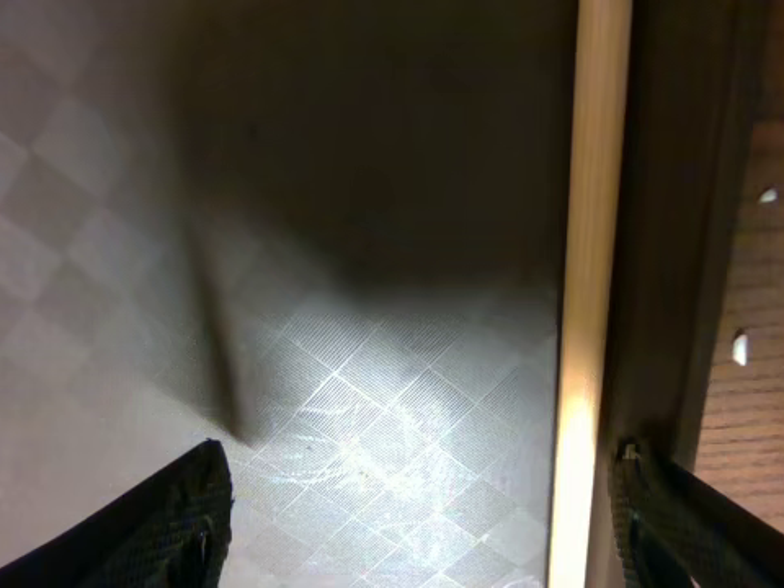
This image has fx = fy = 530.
Input: In the eye-in-hand camera, how far vertically is the wooden chopstick near (592, 245) from the gripper's approach line? (in centimetres) No need to be exact. Answer in a sentence.
Output: The up/down offset of the wooden chopstick near (592, 245) from the tool axis, in the gripper's frame, is 4 centimetres up.
